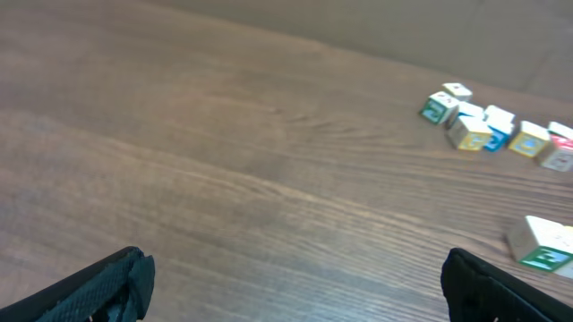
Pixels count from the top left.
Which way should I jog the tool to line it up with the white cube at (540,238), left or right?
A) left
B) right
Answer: B
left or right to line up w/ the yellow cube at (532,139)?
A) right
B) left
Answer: A
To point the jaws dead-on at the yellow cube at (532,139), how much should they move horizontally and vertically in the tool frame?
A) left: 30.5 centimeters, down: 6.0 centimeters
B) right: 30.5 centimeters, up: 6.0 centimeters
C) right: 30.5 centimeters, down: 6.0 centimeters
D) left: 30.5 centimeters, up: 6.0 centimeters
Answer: C
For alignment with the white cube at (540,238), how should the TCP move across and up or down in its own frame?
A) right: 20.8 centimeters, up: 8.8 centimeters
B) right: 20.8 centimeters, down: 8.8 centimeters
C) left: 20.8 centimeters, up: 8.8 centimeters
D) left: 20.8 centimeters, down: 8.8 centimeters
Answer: B
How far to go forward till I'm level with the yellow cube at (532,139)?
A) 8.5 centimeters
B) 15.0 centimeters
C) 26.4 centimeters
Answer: C
